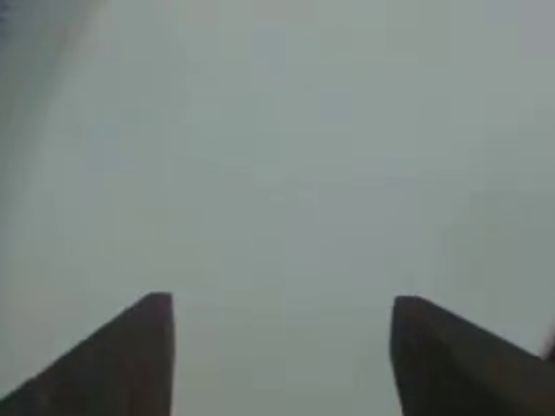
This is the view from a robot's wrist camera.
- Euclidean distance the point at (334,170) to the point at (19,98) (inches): 3
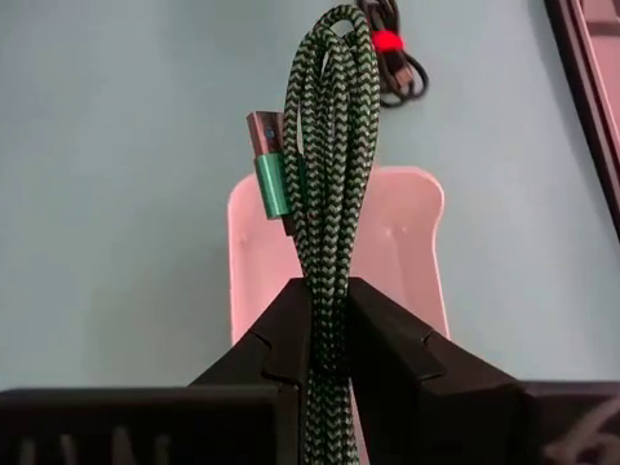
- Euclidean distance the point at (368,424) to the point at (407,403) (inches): 1
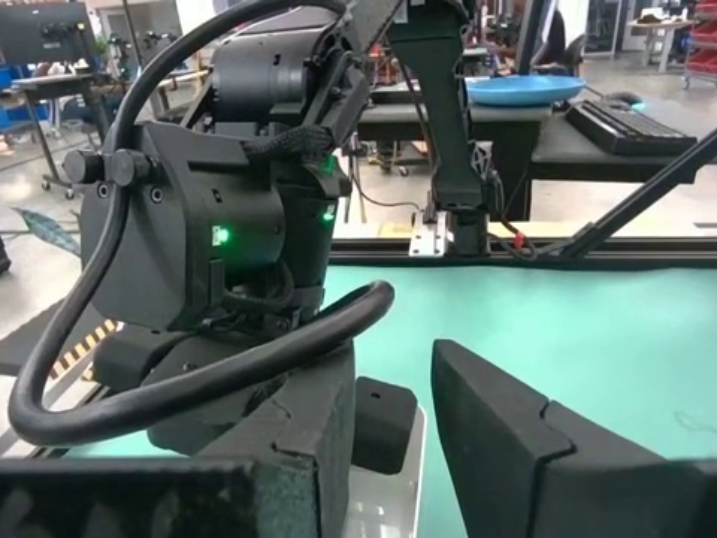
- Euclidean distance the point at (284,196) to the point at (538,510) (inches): 8
